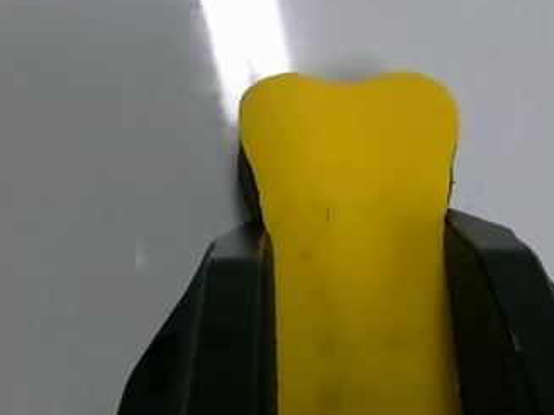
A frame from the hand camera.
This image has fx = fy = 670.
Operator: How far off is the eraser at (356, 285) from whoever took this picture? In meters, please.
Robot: roughly 0.089 m
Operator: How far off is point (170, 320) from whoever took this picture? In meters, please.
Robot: roughly 0.076 m
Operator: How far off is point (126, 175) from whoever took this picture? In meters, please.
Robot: roughly 0.115 m
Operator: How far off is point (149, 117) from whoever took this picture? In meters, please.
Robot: roughly 0.117 m
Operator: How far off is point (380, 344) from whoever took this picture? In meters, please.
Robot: roughly 0.087 m
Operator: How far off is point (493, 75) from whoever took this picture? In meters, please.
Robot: roughly 0.125 m
